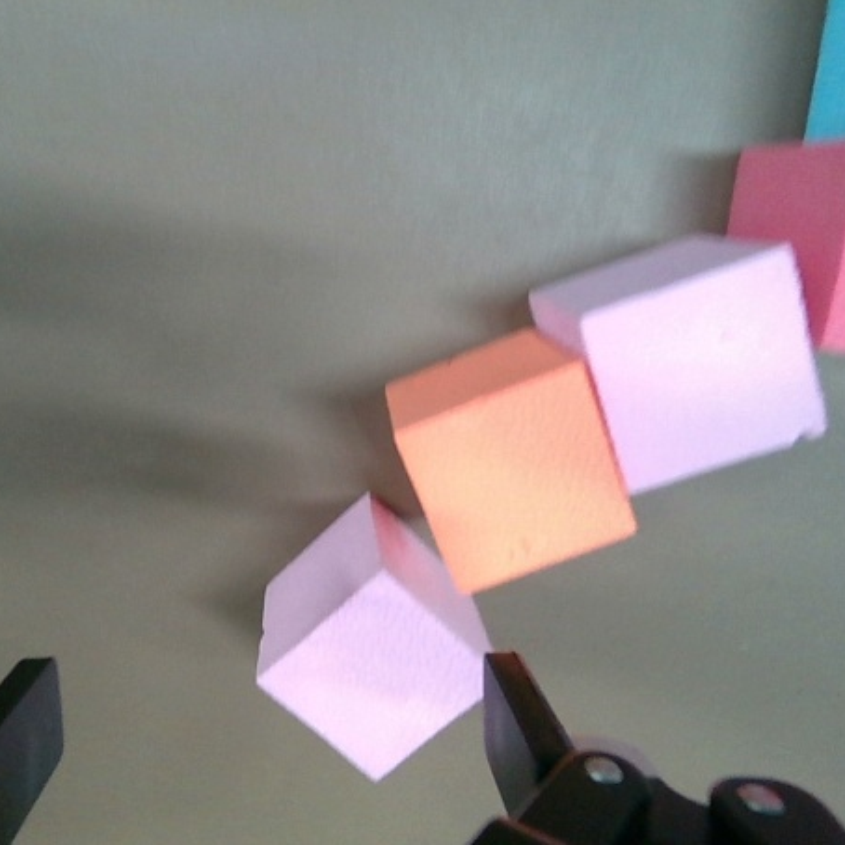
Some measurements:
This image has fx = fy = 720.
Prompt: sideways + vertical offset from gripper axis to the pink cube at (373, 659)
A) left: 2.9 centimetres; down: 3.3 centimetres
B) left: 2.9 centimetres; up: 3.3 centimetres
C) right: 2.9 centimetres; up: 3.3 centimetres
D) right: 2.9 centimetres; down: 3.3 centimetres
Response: D

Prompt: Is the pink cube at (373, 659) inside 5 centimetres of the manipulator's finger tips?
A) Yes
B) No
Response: B

